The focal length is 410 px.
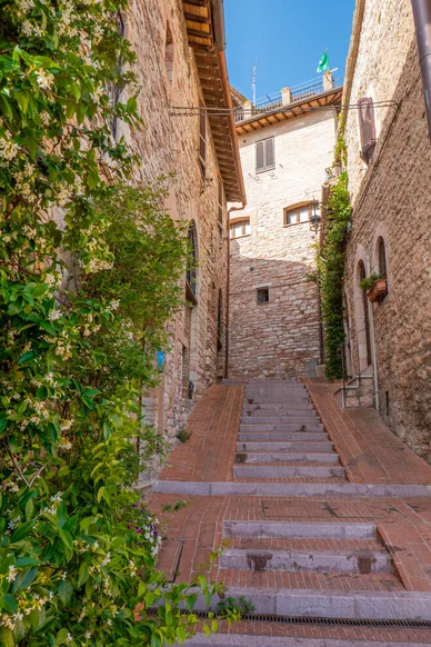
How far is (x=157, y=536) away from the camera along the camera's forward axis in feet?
11.0

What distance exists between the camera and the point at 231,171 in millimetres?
12504

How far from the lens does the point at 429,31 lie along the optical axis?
197 inches

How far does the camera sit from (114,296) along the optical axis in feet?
9.79

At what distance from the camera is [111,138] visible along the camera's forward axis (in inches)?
158

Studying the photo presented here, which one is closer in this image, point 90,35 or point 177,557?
point 90,35

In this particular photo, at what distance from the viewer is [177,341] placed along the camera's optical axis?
6.72 m

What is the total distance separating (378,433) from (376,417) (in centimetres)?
72

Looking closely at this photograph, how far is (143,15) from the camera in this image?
5.17 meters

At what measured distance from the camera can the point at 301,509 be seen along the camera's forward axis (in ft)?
14.1

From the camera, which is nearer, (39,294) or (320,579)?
(39,294)

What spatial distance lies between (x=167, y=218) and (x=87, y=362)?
5.72 feet

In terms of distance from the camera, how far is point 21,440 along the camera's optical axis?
4.79 feet

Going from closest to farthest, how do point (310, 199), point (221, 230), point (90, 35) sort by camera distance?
point (90, 35), point (221, 230), point (310, 199)

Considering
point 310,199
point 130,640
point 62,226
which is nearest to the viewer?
point 130,640

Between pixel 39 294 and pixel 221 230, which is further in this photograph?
pixel 221 230

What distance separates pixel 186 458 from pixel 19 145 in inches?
206

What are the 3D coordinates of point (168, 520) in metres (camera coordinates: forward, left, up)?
(3.86, 0.44, -1.85)

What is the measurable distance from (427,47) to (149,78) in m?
3.45

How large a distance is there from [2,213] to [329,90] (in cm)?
1697

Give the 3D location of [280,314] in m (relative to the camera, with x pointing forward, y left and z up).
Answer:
(15.17, -2.40, 0.35)

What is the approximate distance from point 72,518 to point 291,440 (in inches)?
220

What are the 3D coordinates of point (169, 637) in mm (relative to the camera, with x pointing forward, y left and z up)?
(1554, 173, -1180)
